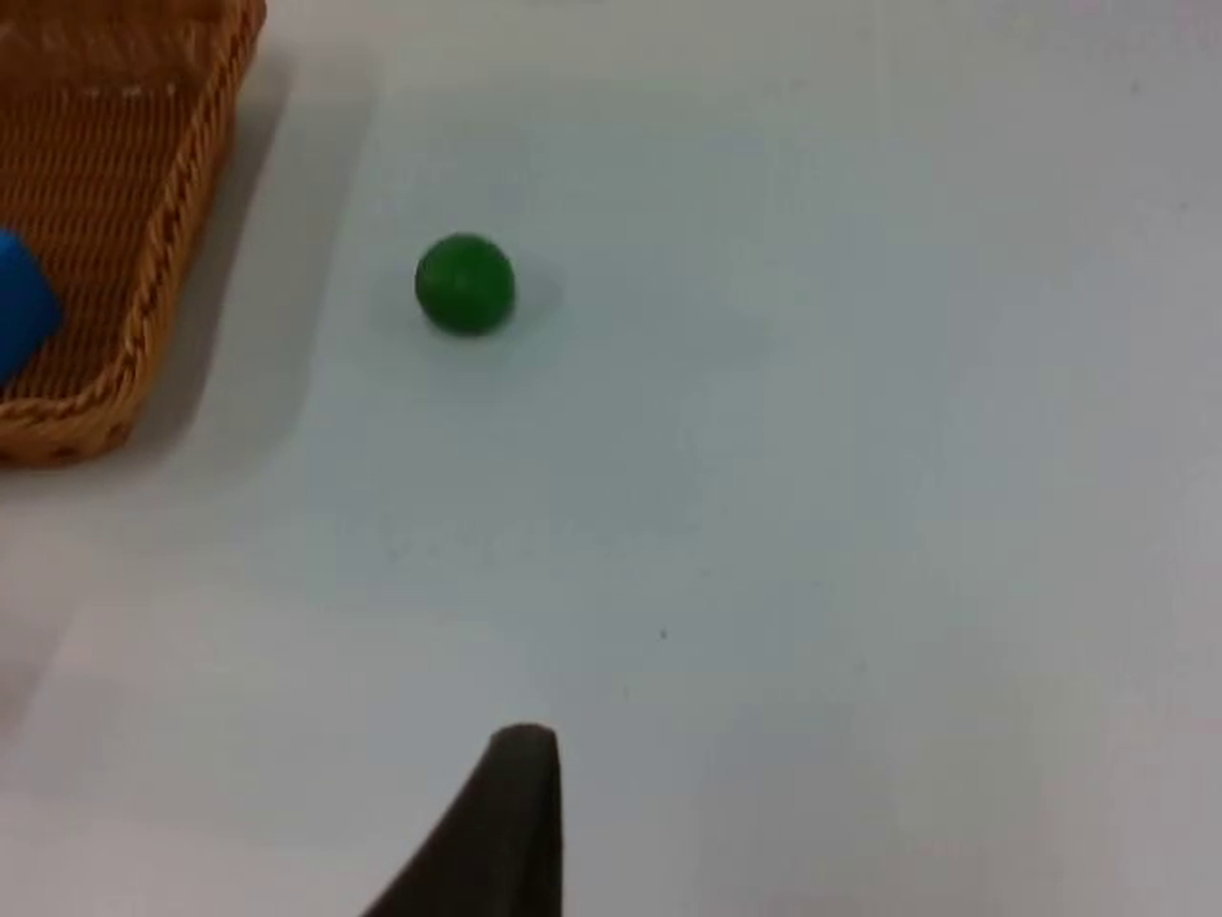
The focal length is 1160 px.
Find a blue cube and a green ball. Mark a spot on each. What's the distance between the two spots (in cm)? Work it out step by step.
Blue cube: pixel (31, 316), depth ≈ 50.2 cm
Green ball: pixel (464, 276), depth ≈ 50.6 cm
Difference across the image ≈ 18.5 cm
Depth difference = 50.6 − 50.2 = 0.4 cm
Total distance = √(difference across the image² + depth difference²) = √(18.5² + 0.4²) = 18.5 cm
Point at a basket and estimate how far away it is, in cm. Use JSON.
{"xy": [117, 86], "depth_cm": 62.3}
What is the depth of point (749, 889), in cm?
38.3
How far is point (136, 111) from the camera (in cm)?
61.5
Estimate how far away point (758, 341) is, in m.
0.522
